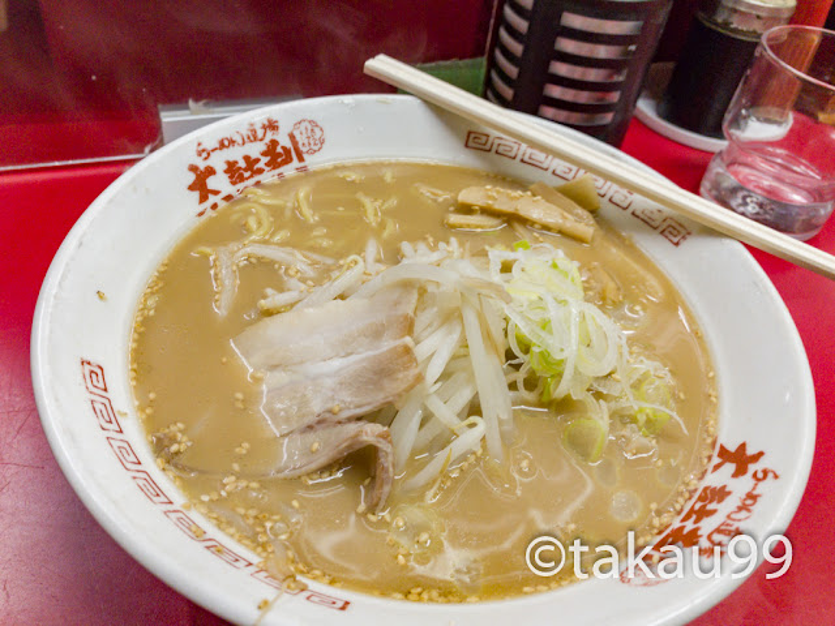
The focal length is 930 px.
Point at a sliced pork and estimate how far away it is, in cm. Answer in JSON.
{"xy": [334, 380], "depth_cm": 26.3}
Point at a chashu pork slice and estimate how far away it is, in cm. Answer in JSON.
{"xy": [328, 330], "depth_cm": 27.3}
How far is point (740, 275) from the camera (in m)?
0.30
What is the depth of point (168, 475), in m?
0.24
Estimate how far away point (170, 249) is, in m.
0.30
